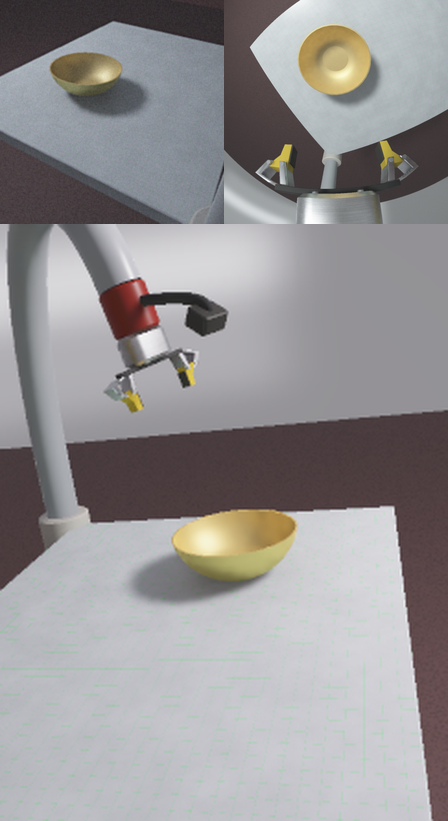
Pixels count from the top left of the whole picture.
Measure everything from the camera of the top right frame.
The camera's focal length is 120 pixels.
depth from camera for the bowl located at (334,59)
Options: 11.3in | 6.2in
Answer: 11.3in
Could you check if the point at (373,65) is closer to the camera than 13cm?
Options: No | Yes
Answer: No
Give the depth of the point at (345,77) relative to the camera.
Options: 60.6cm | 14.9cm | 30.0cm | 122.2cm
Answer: 30.0cm
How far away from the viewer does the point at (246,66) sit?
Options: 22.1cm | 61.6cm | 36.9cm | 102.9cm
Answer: 102.9cm
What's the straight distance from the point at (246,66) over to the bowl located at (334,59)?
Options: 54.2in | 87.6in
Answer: 54.2in
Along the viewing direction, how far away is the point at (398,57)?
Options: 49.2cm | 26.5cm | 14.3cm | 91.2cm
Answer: 26.5cm
